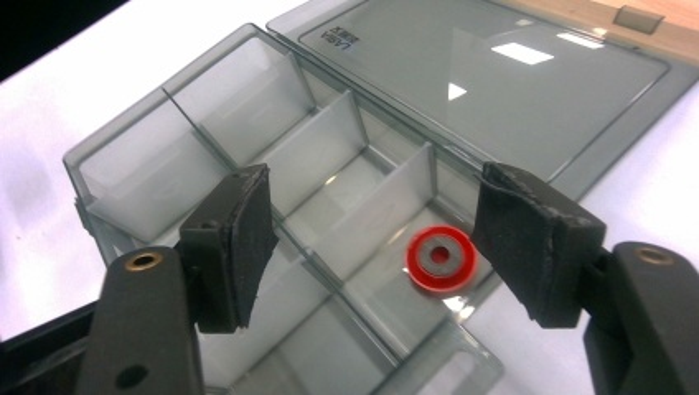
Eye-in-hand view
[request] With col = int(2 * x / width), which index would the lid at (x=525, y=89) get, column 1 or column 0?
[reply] column 1
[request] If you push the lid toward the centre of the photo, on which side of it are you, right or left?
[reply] right
